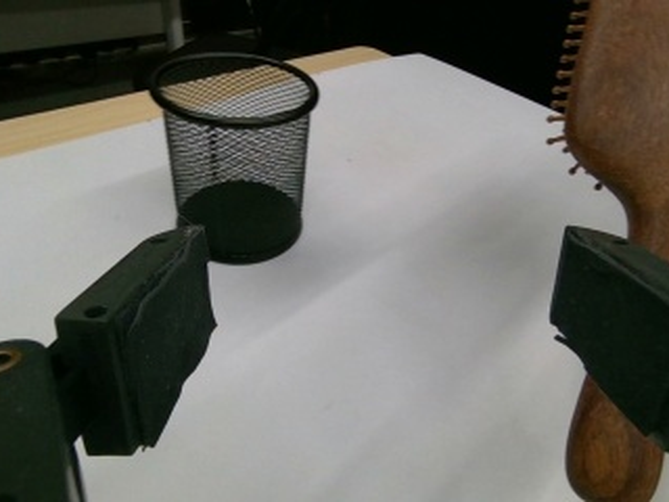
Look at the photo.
Q: What is the distance between the camera and pixel 471,258?
A: 314 millimeters
Q: Give me the range from the camera to the brush handle near 613,450.
A: 136 millimeters
Q: Is pixel 26,176 located more distant from the camera compared to pixel 446,346? (yes/no)
A: Yes
Q: Can you tell how far pixel 467,406 is from the camera?
A: 228 millimeters
Q: Camera-to-pixel 412,172 range?
A: 388 millimeters
Q: Which of pixel 247,247 and pixel 345,396 is the camera farther from?
A: Pixel 247,247
Q: If I drew a straight line from the brush handle near 613,450 to pixel 345,396, how long would it be?
A: 121 millimeters
